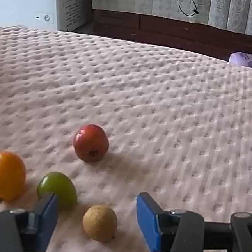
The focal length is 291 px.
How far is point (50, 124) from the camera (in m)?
0.300
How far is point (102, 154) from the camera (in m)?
0.248
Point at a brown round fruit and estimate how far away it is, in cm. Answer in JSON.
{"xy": [99, 222], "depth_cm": 18.3}
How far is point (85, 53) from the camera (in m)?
0.452
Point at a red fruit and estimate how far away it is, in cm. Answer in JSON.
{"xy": [91, 142], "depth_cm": 24.2}
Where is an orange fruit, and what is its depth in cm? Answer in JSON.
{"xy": [6, 175], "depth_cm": 20.6}
